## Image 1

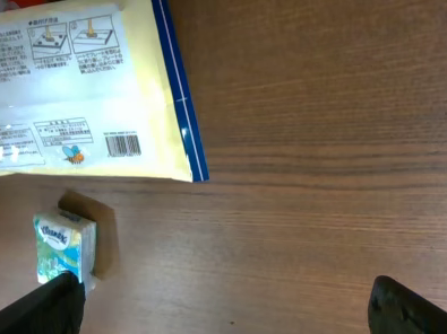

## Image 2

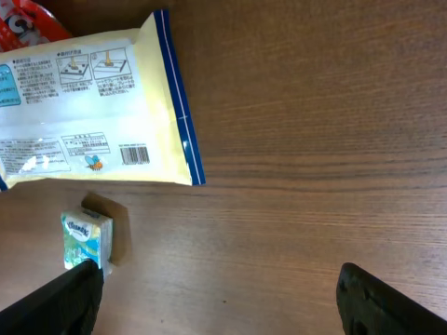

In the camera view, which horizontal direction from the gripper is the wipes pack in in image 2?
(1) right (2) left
(2)

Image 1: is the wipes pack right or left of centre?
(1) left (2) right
(1)

